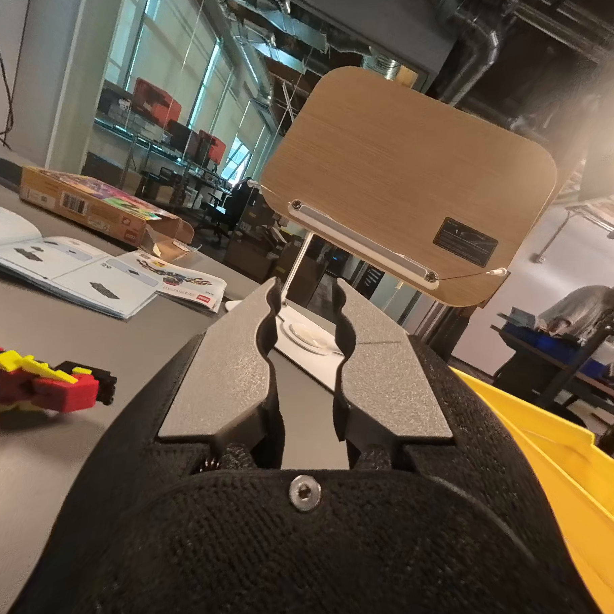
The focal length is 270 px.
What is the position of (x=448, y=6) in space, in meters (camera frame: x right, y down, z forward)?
(1.022, -2.176, 1.946)

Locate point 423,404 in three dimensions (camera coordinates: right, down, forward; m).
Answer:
(0.030, 0.025, 0.071)

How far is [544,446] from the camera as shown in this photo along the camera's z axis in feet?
0.935

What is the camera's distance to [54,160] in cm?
271.9

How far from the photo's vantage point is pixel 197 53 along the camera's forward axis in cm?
419.5

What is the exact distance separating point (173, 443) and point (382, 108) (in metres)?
0.451

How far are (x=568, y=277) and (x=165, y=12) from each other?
6761 mm

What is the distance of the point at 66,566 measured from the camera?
1.77 inches

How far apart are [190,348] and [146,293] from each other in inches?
10.00

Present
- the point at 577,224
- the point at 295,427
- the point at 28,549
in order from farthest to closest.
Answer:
the point at 577,224 > the point at 295,427 > the point at 28,549

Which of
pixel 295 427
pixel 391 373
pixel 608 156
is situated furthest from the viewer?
pixel 608 156

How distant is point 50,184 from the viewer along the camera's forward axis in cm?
36.1

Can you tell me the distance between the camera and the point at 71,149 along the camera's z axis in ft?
9.082

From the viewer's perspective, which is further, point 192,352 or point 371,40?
point 371,40

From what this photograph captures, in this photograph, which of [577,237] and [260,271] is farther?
[577,237]

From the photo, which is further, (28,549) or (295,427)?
(295,427)

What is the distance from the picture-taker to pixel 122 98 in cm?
294.9

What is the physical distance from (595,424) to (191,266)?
457.0 centimetres

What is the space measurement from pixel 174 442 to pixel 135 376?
0.166m

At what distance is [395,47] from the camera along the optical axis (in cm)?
220.5

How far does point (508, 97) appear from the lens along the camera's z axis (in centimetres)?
278.2

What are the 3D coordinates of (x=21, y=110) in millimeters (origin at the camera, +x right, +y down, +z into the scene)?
(-2570, -1765, 2420)

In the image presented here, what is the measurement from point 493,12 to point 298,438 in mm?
3139
